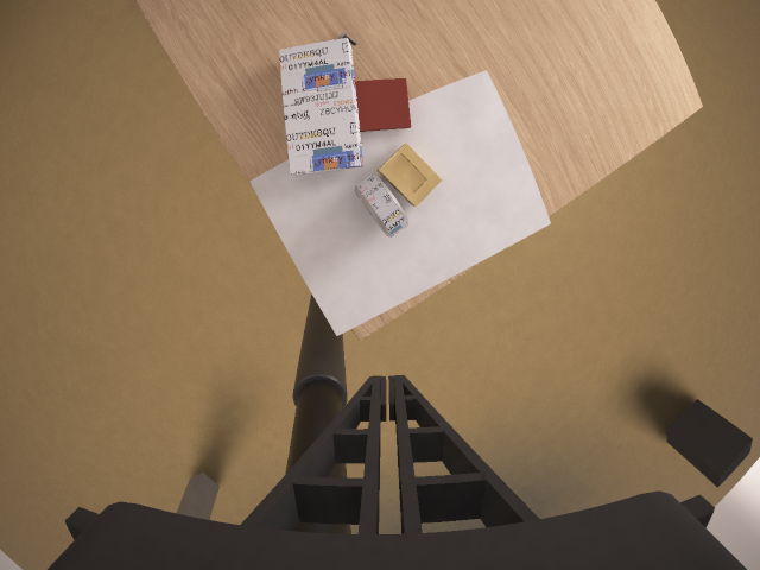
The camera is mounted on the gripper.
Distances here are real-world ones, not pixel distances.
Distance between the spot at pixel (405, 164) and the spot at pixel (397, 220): 96 mm
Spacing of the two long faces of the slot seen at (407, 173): 27 mm
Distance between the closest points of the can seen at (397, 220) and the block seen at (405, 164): 10 mm
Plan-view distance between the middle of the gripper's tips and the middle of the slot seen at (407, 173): 125 mm
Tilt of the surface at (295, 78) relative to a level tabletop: 10 deg
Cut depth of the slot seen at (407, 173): 6 mm
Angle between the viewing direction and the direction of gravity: 17 deg
